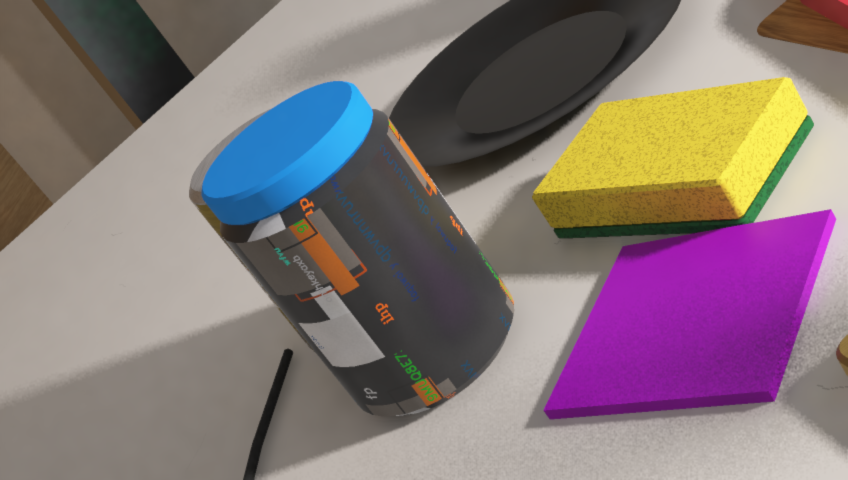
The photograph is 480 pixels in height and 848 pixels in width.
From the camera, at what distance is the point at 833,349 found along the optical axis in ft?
1.547

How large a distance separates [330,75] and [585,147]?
42.6 centimetres

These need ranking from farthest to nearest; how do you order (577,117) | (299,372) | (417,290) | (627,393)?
(577,117) → (299,372) → (417,290) → (627,393)

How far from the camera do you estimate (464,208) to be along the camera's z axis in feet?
2.360

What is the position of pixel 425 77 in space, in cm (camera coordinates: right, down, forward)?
(0.1, -10.5, 86.2)

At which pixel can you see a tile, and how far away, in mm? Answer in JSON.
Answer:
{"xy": [695, 320], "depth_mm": 520}

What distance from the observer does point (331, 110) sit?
549 millimetres

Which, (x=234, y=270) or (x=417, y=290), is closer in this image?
(x=417, y=290)

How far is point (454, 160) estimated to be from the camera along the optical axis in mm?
733

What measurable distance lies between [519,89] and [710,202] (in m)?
0.255

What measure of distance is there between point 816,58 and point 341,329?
0.265 meters

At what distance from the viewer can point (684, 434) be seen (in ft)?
1.577

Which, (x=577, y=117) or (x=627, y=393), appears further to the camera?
(x=577, y=117)

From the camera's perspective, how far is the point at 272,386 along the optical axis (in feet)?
2.206

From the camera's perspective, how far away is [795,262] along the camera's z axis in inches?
20.19

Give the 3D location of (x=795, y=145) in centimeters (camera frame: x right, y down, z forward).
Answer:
(16.2, -4.1, 57.9)

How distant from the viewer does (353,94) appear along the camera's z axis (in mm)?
551

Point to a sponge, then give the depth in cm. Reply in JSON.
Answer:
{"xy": [676, 161], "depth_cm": 57.5}

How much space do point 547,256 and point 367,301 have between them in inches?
4.58
